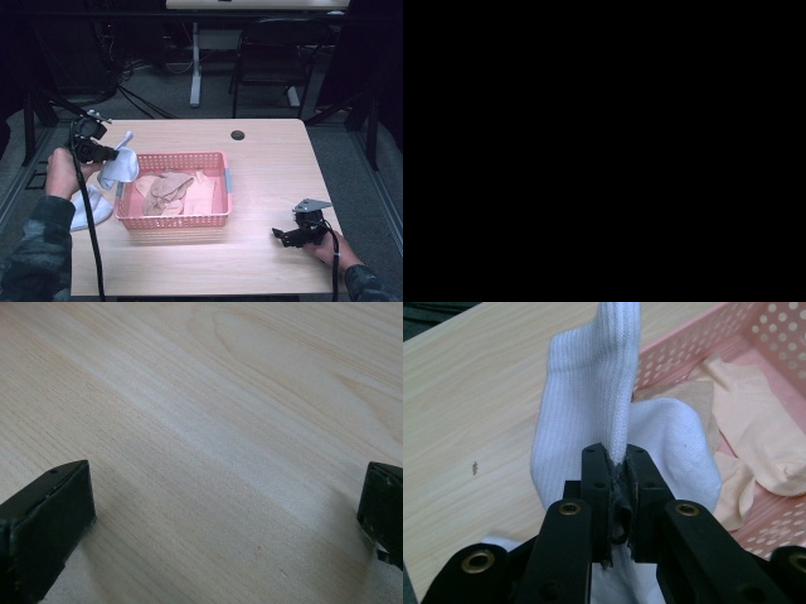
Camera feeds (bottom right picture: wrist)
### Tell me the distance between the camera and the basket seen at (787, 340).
about 310mm

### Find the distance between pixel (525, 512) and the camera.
about 298mm

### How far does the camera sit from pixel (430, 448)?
about 319mm

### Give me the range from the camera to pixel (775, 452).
about 307mm

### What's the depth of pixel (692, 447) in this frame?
about 152mm

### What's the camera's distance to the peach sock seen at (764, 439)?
about 312mm

